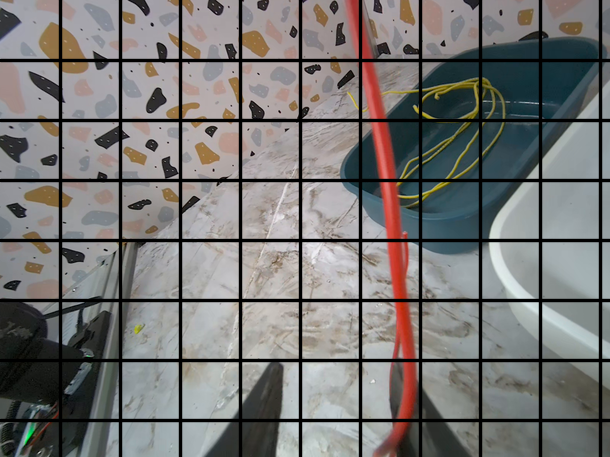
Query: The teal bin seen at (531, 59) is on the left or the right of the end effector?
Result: Right
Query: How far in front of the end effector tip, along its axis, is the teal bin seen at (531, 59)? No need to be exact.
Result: Around 260mm
